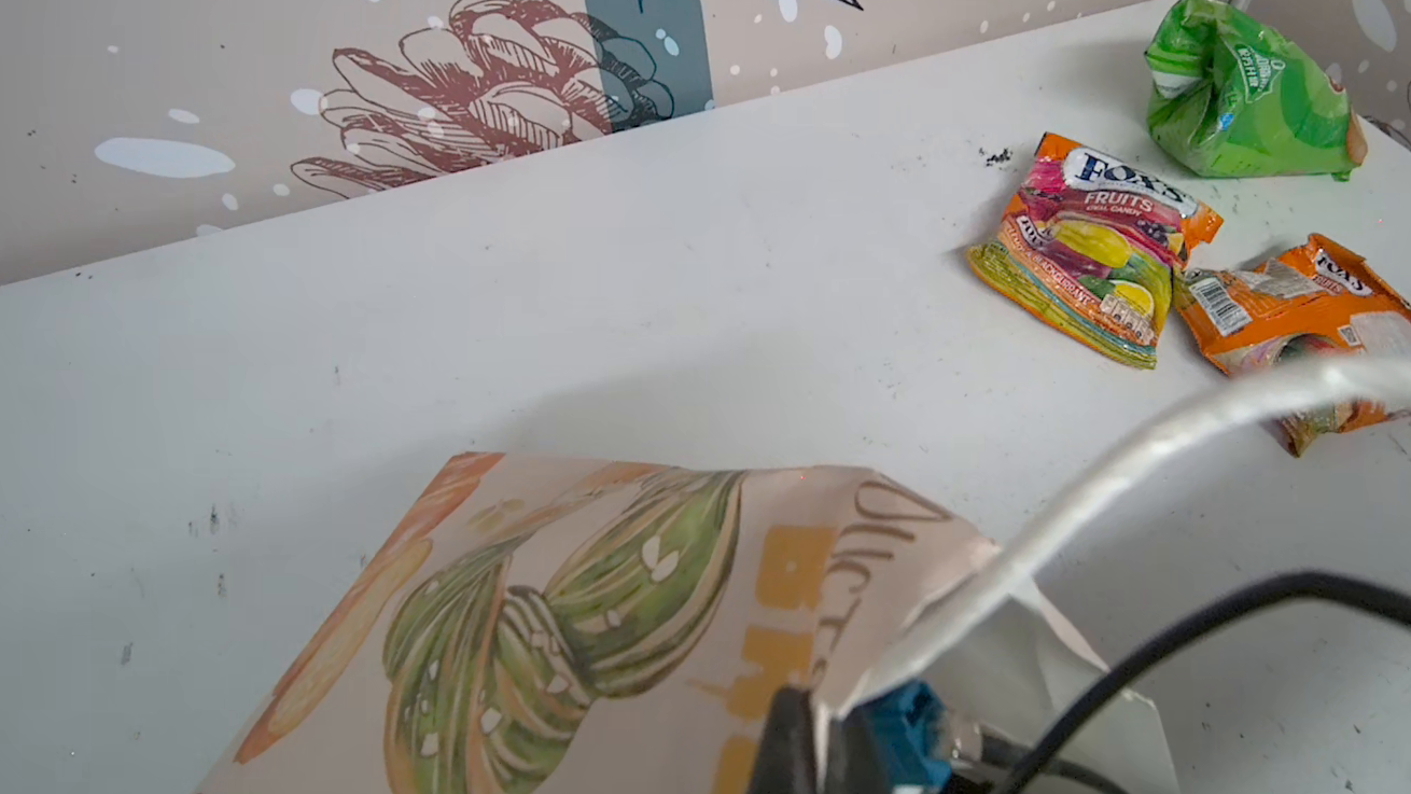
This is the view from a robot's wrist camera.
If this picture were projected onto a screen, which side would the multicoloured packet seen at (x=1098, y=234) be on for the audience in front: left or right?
right
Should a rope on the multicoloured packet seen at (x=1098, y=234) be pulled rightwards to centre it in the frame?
no
